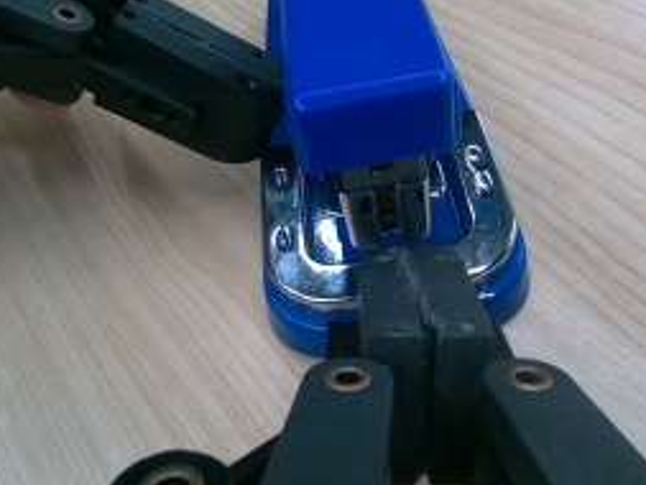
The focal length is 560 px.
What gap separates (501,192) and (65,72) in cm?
9.2

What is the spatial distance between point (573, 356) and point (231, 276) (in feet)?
0.262

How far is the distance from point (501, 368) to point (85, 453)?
0.300 ft

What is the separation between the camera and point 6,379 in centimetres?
13.2

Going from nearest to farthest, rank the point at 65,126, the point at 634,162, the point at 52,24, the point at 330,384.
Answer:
the point at 330,384 < the point at 52,24 < the point at 634,162 < the point at 65,126

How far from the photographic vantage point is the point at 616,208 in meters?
0.129

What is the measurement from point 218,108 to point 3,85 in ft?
0.145

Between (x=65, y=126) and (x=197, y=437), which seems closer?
(x=197, y=437)

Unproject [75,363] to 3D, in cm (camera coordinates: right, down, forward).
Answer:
(-5.7, 2.8, 13.1)

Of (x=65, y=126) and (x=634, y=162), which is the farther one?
(x=65, y=126)

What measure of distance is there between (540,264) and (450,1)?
108 millimetres

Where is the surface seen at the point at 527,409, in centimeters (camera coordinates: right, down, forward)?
(2.3, 1.9, 6.1)

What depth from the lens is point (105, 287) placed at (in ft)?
0.467

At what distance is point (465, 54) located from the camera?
0.559 ft

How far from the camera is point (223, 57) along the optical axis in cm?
12.7

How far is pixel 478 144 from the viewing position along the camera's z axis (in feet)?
0.410

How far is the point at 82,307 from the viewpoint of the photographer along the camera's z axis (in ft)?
0.458

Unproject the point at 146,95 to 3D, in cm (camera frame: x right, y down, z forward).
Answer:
(-3.7, -3.1, 12.3)

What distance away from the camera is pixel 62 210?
161 mm

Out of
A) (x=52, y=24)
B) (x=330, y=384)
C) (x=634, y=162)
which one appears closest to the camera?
(x=330, y=384)

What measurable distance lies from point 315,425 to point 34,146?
15.7 cm

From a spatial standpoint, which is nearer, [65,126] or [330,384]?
[330,384]

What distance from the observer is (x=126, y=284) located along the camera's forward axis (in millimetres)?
141
